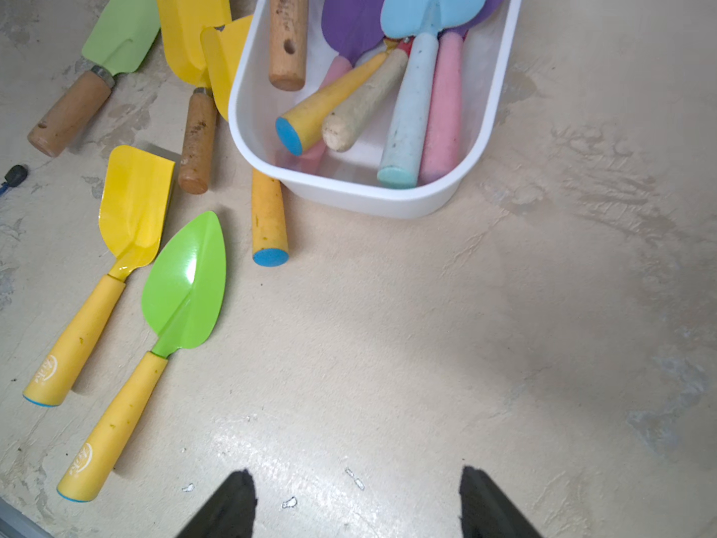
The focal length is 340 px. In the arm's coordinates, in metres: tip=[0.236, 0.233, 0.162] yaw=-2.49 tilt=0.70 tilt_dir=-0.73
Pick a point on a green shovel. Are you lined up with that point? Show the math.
Green shovel: pixel (187, 278)
Spot straight below the gripper: (388, 426)
Gap right in the picture ≈ -0.161 m
Gap up in the picture ≈ 0.103 m
Picture right, in the arm's axes = (cos(yaw), sin(yaw)) = (cos(-2.49), sin(-2.49)) = (-0.795, -0.606)
Picture up, in the arm's axes = (-sin(yaw), cos(yaw)) = (0.606, -0.795)
Move = gap right · picture right + gap up · picture up = -0.161 · (-0.795, -0.606) + 0.103 · (0.606, -0.795) = (0.190, 0.016) m
Goal = tip + move = (0.236, 0.233) + (0.190, 0.016) = (0.426, 0.249) m
Length of the move = √(0.190² + 0.016²) = 0.191 m
Lined up (within 0.02 m)? 0.191 ≥ 0.02, so no
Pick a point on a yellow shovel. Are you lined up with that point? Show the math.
Yellow shovel: pixel (140, 173)
Spot straight below the gripper: (388, 426)
Gap right in the picture ≈ -0.206 m
Gap up in the picture ≈ 0.186 m
Picture right, in the arm's axes = (cos(yaw), sin(yaw)) = (cos(-2.49), sin(-2.49)) = (-0.795, -0.606)
Picture up, in the arm's axes = (-sin(yaw), cos(yaw)) = (0.606, -0.795)
Move = gap right · picture right + gap up · picture up = -0.206 · (-0.795, -0.606) + 0.186 · (0.606, -0.795) = (0.276, -0.023) m
Goal = tip + move = (0.236, 0.233) + (0.276, -0.023) = (0.512, 0.210) m
Length of the move = √(0.276² + (-0.023)²) = 0.277 m
Lined up (within 0.02 m)? 0.277 ≥ 0.02, so no
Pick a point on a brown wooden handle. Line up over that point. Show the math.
Brown wooden handle: pixel (79, 104)
Spot straight below the gripper: (388, 426)
Gap right in the picture ≈ -0.271 m
Gap up in the picture ≈ 0.252 m
Picture right, in the arm's axes = (cos(yaw), sin(yaw)) = (cos(-2.49), sin(-2.49)) = (-0.795, -0.606)
Picture up, in the arm's axes = (-sin(yaw), cos(yaw)) = (0.606, -0.795)
Move = gap right · picture right + gap up · picture up = -0.271 · (-0.795, -0.606) + 0.252 · (0.606, -0.795) = (0.368, -0.036) m
Goal = tip + move = (0.236, 0.233) + (0.368, -0.036) = (0.604, 0.197) m
Length of the move = √(0.368² + (-0.036)²) = 0.370 m
Lined up before moving (within 0.02 m)? 0.370 ≥ 0.02, so no
